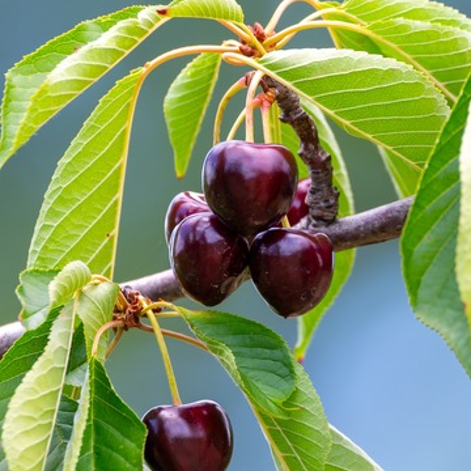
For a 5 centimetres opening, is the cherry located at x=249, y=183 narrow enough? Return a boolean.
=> true
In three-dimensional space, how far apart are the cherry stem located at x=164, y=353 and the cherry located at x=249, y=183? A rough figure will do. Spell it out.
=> six centimetres
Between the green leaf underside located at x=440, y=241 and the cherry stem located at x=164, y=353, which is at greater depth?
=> the cherry stem
